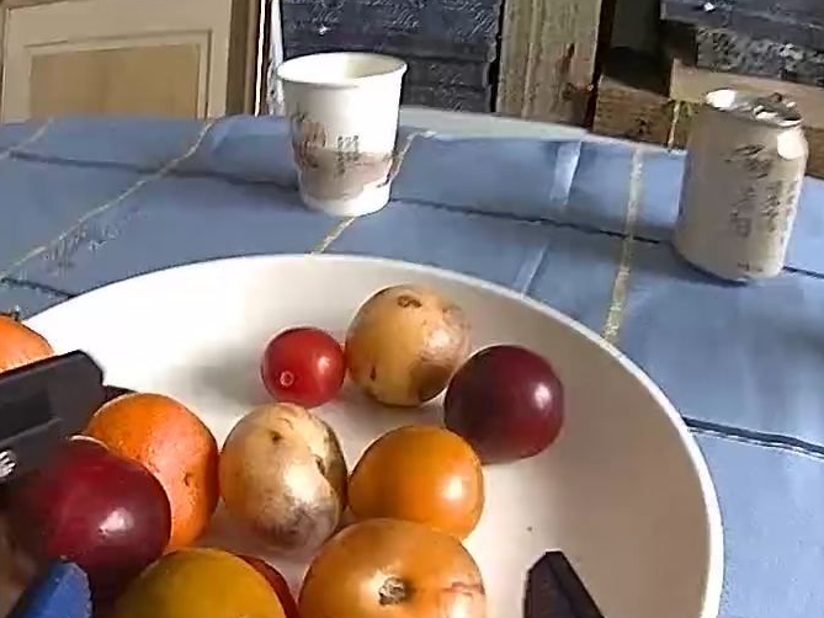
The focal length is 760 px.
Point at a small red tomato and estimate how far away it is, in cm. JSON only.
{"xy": [301, 361], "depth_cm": 26.3}
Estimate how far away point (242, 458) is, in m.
0.21
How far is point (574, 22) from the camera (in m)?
1.10
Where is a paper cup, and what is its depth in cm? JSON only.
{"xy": [341, 100], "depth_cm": 39.2}
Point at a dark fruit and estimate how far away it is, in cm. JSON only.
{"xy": [505, 400], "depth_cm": 23.2}
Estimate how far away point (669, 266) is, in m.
0.37
